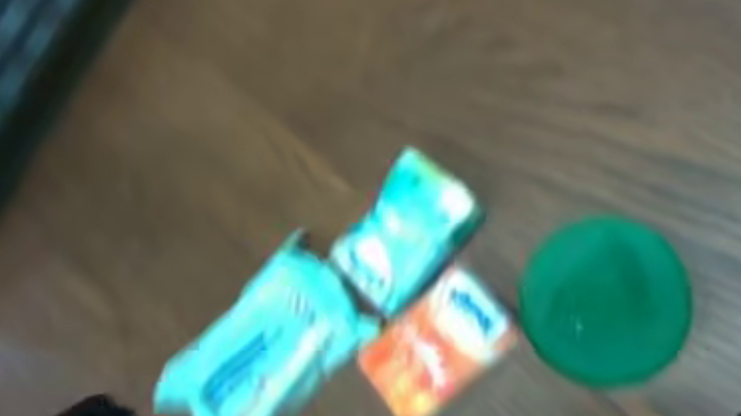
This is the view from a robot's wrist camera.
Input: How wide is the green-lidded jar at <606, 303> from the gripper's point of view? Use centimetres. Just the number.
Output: 6
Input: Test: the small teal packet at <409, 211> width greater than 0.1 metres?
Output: no
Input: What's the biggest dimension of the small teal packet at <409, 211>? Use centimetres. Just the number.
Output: 8
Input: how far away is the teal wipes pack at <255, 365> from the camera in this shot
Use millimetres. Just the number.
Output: 351
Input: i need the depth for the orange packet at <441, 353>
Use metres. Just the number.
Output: 0.31
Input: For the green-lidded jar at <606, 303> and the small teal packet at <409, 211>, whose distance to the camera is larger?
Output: small teal packet
